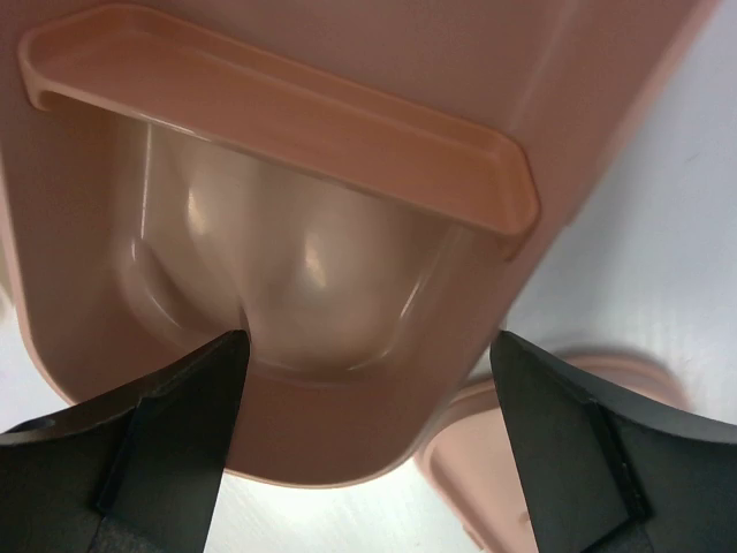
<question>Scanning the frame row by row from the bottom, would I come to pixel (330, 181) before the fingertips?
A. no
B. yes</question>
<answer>A</answer>
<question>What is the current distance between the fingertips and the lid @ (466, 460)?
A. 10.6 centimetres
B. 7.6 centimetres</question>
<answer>B</answer>
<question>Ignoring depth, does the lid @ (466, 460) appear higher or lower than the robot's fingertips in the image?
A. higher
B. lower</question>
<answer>B</answer>
